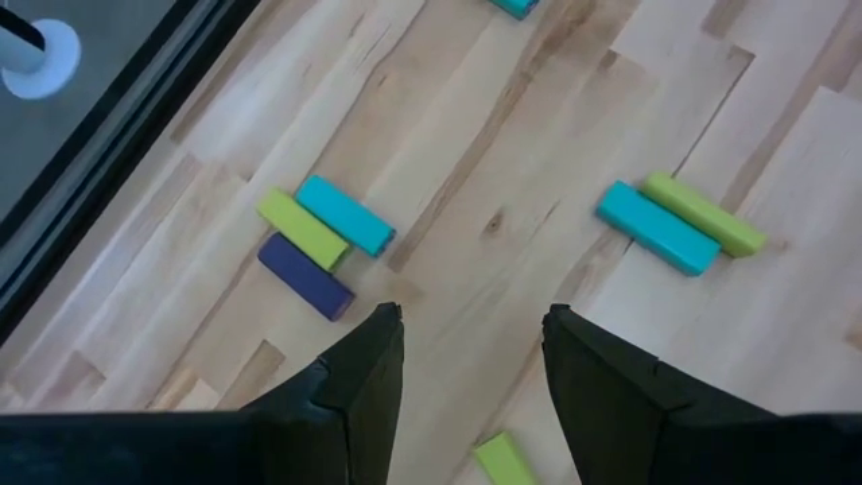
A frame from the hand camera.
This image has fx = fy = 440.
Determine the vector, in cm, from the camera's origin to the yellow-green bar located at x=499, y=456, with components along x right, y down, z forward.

4.0, 13.1, 27.1

